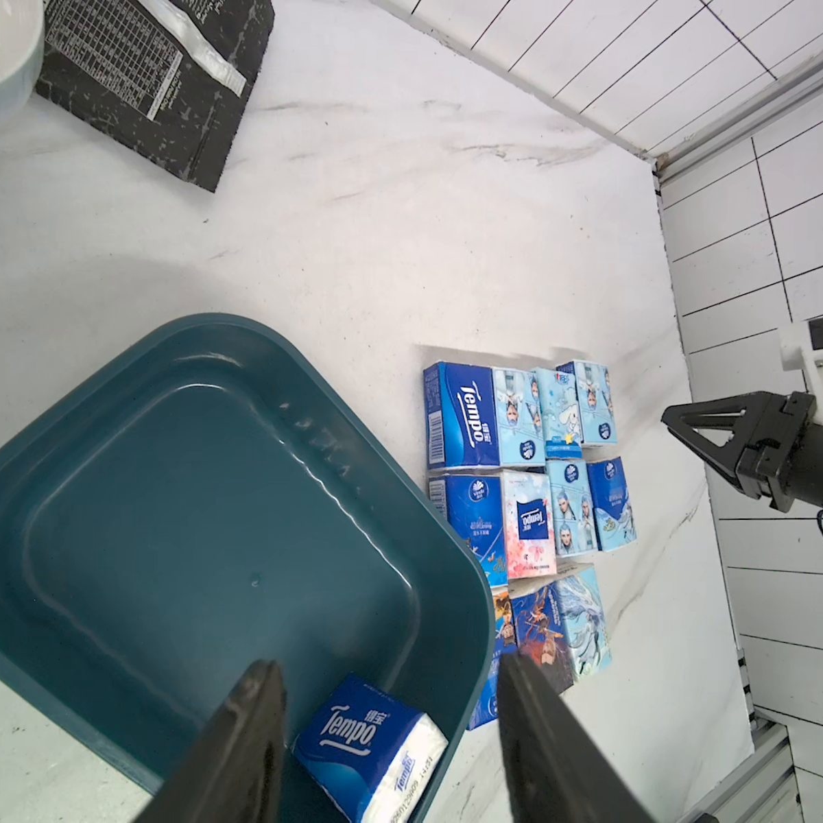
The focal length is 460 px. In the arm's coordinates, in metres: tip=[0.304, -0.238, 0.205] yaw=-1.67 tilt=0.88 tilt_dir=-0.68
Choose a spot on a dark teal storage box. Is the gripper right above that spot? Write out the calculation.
Dark teal storage box: pixel (196, 512)
Where the gripper would land: (187, 588)
Offset right in the image ≈ 0.001 m
Offset up in the image ≈ 0.036 m
Image right, in the arm's axes = (cos(yaw), sin(yaw)) = (cos(-1.67), sin(-1.67)) = (-0.099, -0.995)
Image up, in the arm's axes = (-sin(yaw), cos(yaw)) = (0.995, -0.099)
Move = offset right * image right + offset up * image up = 0.001 * (-0.099, -0.995) + 0.036 * (0.995, -0.099) = (0.036, -0.005) m
Target = tip + move = (0.304, -0.238) + (0.036, -0.005) = (0.340, -0.243) m
Length of the move = sqrt(0.036^2 + (-0.005)^2) = 0.036 m
Lined up (within 0.02 m)? 0.036 >= 0.02, so no
